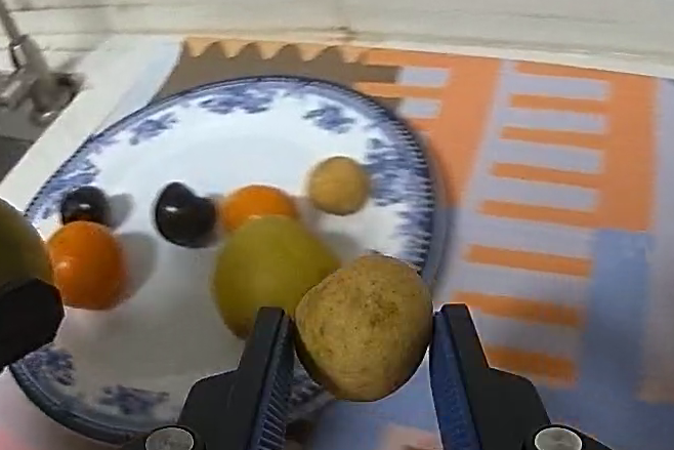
As the camera sees it, getting the brown-yellow russet fruit at [364, 326] to the small tan fruit at [339, 182] takes a move of 10 mm left, 18 mm up and 165 mm forward.
the depth move for the yellow-green fruit at [274, 273] to reach the brown-yellow russet fruit at [364, 326], relative to the camera, is closer
The vertical direction in the picture that takes the yellow-green fruit at [274, 273] to the small tan fruit at [339, 182] is up.
